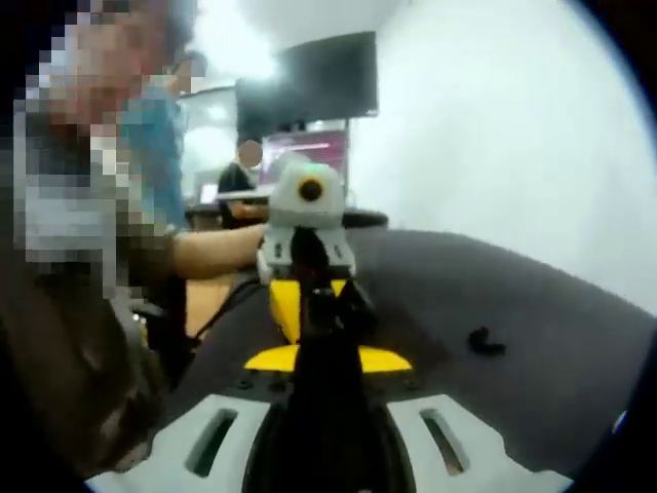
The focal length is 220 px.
Query: Where along the depth axis is point x=482, y=325, counting from the camera?
[a] 86 millimeters [b] 157 millimeters
Result: b
Query: hey which is further back, point x=228, y=138 or point x=300, y=368
[a] point x=300, y=368 [b] point x=228, y=138
Result: b
Query: Distance of point x=297, y=288 from the lens?
[a] 263 millimeters [b] 155 millimeters [c] 444 millimeters [d] 92 millimeters
Result: b
